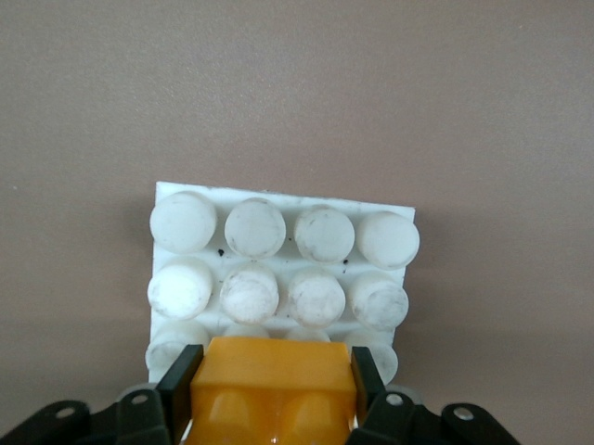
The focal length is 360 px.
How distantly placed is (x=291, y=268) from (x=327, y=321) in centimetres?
2.8

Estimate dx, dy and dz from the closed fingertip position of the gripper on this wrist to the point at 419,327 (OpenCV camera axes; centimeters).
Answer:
(7.8, -0.5, 3.9)

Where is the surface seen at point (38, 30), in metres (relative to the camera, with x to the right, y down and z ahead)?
(-0.114, -0.086, 0.156)

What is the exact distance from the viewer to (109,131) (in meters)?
0.167

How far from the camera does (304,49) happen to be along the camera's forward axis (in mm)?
169

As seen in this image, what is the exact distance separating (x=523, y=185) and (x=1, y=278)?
0.894 ft

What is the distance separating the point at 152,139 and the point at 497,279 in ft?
0.652

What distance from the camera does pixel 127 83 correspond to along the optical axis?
0.164 m

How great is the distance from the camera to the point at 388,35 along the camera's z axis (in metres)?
0.172

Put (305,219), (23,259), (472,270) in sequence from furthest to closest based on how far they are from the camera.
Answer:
(472,270)
(23,259)
(305,219)

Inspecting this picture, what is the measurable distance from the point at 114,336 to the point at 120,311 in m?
0.014

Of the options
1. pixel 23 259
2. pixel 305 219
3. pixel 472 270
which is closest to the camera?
pixel 305 219

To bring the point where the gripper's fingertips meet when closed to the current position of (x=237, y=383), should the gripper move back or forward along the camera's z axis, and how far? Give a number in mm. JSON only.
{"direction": "back", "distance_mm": 43}

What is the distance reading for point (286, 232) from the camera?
0.534 ft

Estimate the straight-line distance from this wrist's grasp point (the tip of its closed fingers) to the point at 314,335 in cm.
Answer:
2.1

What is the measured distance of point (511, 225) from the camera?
19.8cm

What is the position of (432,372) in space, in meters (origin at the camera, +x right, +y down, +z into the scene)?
(0.078, 0.086, 0.210)

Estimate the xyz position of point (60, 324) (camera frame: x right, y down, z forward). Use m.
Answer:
(-0.122, 0.050, 0.182)

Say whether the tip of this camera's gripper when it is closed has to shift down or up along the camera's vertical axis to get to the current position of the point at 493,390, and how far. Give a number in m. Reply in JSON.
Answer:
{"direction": "down", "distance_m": 0.038}

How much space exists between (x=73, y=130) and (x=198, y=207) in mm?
74

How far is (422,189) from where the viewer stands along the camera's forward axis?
7.42 inches

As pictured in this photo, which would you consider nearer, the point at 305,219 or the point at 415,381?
the point at 305,219

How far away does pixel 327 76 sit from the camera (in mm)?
172

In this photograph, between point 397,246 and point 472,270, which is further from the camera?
point 472,270

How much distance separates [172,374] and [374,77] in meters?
0.158

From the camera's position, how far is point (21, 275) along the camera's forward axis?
175mm

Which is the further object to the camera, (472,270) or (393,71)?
(472,270)
